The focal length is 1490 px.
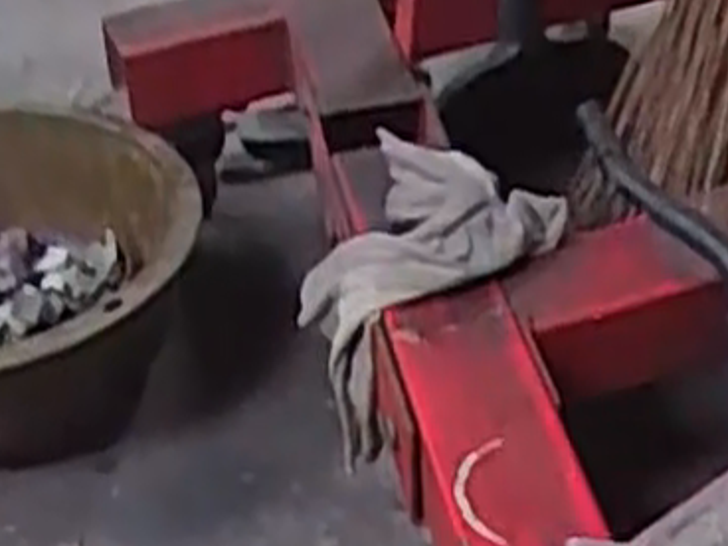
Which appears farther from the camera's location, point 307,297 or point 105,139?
point 105,139

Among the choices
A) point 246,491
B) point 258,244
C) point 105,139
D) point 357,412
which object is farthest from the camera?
point 258,244

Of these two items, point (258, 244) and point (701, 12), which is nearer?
point (701, 12)

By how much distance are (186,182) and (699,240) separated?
409 mm

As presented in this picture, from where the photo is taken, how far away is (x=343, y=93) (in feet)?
4.011

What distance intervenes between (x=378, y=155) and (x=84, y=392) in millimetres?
252

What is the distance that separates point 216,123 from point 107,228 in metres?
0.194

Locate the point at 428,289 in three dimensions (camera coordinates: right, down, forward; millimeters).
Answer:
(37, 10, 880)

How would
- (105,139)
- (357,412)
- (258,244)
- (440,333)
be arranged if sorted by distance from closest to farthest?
1. (440,333)
2. (357,412)
3. (105,139)
4. (258,244)

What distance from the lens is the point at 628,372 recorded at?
0.901 meters

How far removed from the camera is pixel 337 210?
993 mm

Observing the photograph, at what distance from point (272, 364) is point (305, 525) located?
0.234 m

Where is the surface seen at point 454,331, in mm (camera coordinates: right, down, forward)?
(51, 33, 852)

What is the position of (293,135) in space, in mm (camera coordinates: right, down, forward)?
(-62, -121, 1314)

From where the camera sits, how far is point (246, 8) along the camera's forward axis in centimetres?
121.9

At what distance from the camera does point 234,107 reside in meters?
1.325

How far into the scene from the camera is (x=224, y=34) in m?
1.229

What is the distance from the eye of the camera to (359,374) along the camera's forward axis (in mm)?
905

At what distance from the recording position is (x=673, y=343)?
0.878m

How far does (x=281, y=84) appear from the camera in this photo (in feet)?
4.170

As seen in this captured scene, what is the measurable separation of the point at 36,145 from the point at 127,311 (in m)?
0.285

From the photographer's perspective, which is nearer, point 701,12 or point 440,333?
point 440,333

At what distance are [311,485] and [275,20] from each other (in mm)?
383
